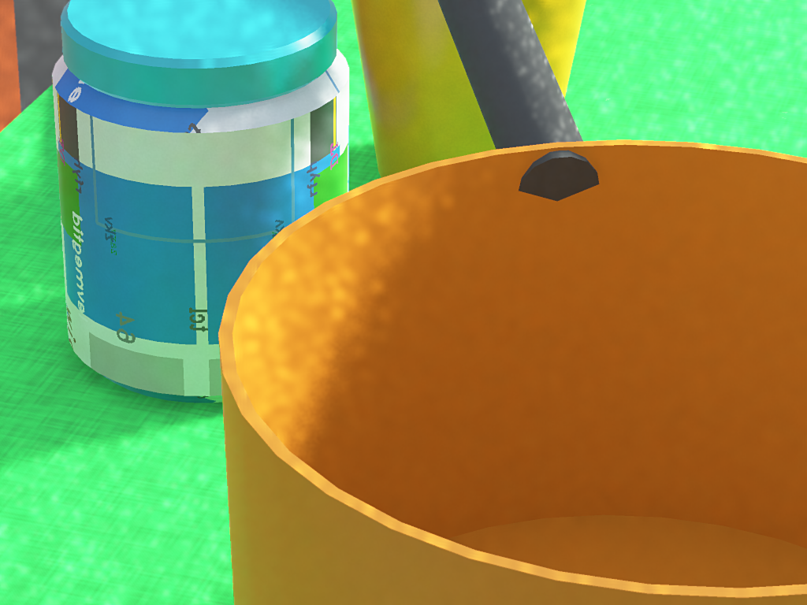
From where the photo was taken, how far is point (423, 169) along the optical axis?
60.8 cm

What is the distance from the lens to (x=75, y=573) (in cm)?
65.3

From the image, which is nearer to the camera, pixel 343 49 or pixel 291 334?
pixel 291 334

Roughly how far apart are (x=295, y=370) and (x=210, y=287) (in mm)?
117

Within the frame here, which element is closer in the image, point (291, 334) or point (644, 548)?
point (291, 334)

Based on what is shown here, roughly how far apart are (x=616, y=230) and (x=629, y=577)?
0.093m

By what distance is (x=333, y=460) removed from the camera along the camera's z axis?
62.1cm

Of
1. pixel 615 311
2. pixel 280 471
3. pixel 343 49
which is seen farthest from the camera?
pixel 343 49

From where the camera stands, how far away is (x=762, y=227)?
627 millimetres

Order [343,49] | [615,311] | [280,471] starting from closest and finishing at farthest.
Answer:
[280,471]
[615,311]
[343,49]

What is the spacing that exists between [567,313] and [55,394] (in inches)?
6.90

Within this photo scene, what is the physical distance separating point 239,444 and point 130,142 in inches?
7.63

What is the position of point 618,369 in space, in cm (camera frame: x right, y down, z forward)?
(5.7, 1.8, 65.3)

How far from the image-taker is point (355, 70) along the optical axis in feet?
3.124

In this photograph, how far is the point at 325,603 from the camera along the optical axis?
19.44 inches

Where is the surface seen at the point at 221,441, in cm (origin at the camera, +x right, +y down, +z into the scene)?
(-5.3, 4.1, 71.2)

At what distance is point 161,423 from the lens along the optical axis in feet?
2.364

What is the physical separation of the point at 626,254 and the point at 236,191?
121 mm

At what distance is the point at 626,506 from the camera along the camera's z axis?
672 millimetres

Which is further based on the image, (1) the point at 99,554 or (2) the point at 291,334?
(1) the point at 99,554

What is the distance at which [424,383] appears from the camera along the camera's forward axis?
2.086 ft

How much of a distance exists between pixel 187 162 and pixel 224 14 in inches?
1.93

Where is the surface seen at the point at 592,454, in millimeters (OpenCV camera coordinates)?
(51, 41, 664)
